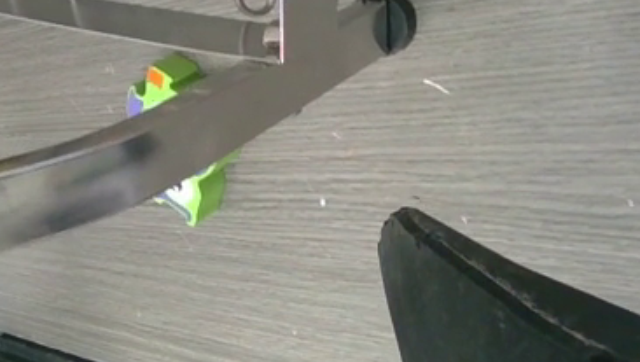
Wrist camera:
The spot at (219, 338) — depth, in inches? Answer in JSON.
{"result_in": 16.0}

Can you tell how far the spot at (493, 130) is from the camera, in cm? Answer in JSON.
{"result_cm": 27.2}

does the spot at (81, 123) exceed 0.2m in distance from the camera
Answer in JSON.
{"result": true}

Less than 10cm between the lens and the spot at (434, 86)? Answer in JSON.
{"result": false}

